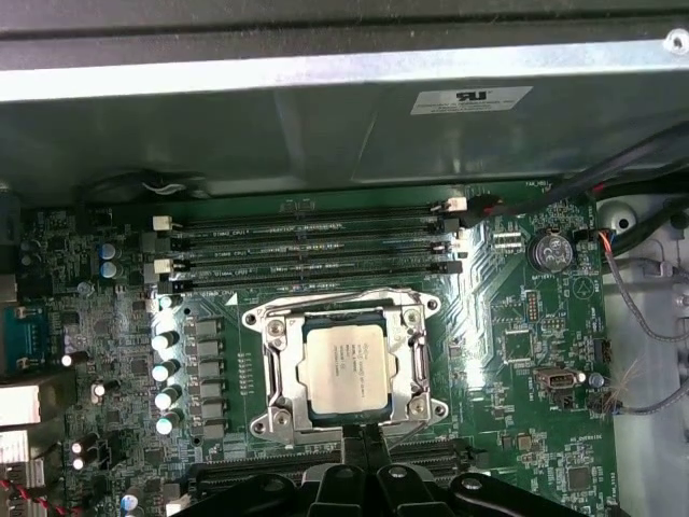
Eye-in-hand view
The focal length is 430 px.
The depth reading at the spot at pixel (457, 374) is 8.8 inches.
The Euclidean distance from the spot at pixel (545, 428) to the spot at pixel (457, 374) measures 2.2 inches.
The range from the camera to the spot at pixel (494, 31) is 2.9 inches.
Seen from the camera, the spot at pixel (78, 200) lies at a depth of 7.4 inches.
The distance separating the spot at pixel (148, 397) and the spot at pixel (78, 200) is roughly 4.0 inches.
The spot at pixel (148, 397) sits 8.4 inches from the camera.
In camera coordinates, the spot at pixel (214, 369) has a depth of 8.2 inches.
